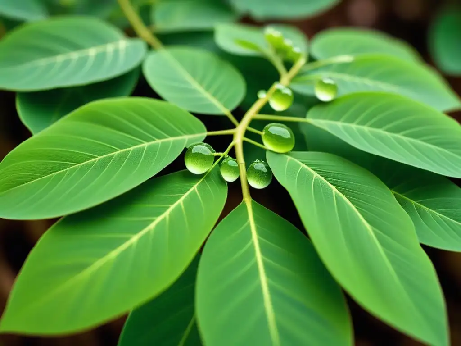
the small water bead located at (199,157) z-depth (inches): 4.7
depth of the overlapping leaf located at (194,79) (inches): 6.0
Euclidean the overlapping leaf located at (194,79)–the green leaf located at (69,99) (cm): 3.6
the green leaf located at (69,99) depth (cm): 15.2
